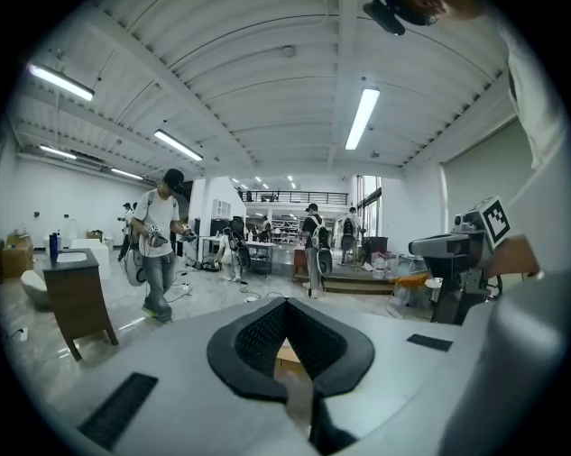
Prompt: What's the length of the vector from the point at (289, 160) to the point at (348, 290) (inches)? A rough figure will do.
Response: Somewhere around 131 inches.

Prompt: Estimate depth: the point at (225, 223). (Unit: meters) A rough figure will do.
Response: 3.85 meters, roughly.

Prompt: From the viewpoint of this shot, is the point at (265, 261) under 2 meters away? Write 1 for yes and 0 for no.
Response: 0

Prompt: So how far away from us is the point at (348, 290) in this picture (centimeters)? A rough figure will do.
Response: It's about 240 centimeters away.

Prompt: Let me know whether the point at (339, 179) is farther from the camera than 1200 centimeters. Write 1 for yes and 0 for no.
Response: 0

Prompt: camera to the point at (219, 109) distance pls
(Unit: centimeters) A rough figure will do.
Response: 160 centimeters.

